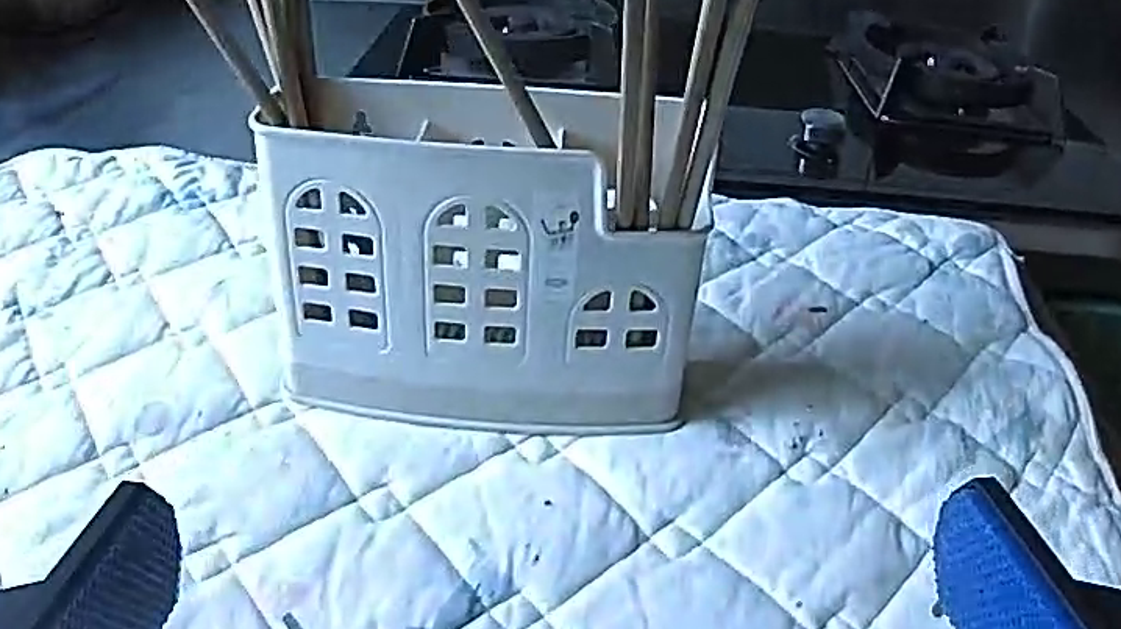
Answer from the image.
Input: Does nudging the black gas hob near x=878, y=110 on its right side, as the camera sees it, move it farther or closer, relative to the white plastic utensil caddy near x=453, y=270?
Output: closer
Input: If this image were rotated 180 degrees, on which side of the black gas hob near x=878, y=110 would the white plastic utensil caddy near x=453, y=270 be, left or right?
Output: right
